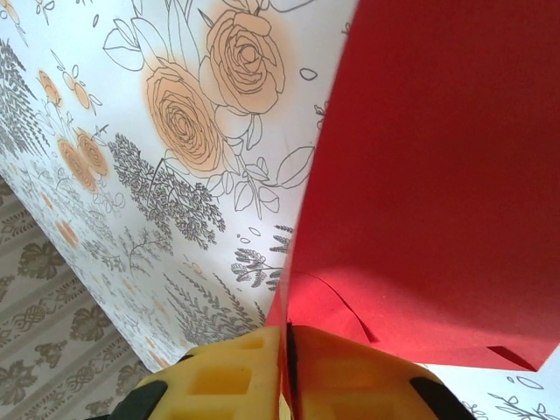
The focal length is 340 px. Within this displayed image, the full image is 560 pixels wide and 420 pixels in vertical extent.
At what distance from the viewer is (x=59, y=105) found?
18.8 centimetres

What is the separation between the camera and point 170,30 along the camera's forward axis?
100mm

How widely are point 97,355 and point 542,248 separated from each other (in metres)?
0.729

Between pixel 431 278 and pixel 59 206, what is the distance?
1.171ft

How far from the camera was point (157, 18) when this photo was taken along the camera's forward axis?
0.100 metres

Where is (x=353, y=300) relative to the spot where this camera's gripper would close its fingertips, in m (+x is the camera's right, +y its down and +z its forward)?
(0.021, -0.007, 0.015)

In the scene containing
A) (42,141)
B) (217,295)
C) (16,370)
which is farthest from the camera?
(16,370)

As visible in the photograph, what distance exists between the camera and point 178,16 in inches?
3.71

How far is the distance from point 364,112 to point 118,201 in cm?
18.3

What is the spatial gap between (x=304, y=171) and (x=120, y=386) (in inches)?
27.82

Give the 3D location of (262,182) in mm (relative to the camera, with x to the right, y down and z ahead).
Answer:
(-7, -9, 110)

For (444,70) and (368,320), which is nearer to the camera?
(444,70)

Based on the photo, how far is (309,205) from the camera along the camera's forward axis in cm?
10.1

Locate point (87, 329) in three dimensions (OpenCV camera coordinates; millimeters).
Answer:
(-356, 218, 615)

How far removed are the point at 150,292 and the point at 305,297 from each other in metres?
0.203

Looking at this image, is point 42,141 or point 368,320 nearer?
point 368,320

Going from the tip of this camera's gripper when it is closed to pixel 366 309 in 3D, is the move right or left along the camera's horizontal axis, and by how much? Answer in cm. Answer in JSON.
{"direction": "right", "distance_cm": 2.5}

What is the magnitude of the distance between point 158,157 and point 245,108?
0.215ft

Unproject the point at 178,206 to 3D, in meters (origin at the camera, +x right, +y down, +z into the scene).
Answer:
(-0.048, -0.002, 0.159)

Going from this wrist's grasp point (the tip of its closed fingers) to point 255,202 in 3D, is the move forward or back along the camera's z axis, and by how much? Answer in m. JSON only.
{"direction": "forward", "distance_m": 0.025}

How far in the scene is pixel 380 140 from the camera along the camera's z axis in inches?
2.97

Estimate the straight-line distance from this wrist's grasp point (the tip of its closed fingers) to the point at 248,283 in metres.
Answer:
0.064

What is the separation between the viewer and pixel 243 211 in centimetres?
12.6

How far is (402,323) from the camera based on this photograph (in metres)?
0.100

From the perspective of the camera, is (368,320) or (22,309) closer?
(368,320)

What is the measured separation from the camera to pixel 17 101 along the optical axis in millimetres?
235

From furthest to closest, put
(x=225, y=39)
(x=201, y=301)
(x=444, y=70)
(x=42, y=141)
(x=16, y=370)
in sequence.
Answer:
(x=16, y=370)
(x=42, y=141)
(x=201, y=301)
(x=225, y=39)
(x=444, y=70)
